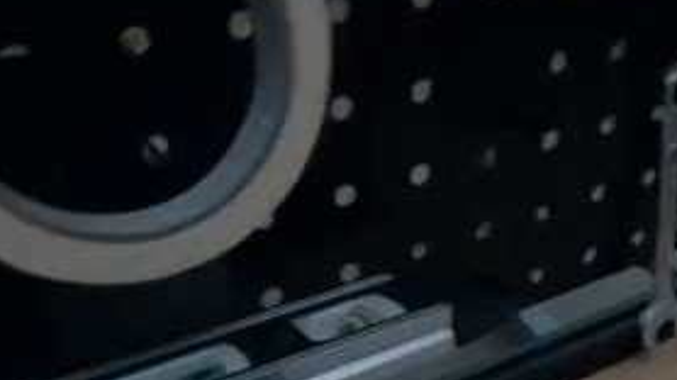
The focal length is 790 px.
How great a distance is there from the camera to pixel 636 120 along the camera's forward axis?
0.344m

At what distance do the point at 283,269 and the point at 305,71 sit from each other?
4.01 inches

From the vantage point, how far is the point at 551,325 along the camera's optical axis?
0.369m

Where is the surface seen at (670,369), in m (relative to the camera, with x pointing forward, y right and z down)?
(0.373, 0.165, 0.088)

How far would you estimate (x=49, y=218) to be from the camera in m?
0.183

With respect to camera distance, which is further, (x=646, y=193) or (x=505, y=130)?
(x=646, y=193)

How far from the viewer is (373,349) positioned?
231 mm

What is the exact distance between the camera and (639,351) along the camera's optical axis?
1.258 ft

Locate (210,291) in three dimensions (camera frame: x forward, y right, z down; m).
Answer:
(0.252, -0.041, 0.033)

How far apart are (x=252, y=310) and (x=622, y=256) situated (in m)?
0.196

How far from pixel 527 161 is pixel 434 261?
2.19 inches

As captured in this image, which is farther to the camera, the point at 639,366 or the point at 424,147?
the point at 639,366

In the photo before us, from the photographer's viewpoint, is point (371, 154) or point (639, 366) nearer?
point (371, 154)

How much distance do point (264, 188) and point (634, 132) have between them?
0.689 ft

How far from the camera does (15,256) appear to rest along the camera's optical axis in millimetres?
175

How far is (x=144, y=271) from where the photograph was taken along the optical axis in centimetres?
18.9

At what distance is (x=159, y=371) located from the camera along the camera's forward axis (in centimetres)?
22.3

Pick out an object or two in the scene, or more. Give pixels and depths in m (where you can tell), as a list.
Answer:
- peg board (578,71): 0.317 m
- tape ring (88,86)
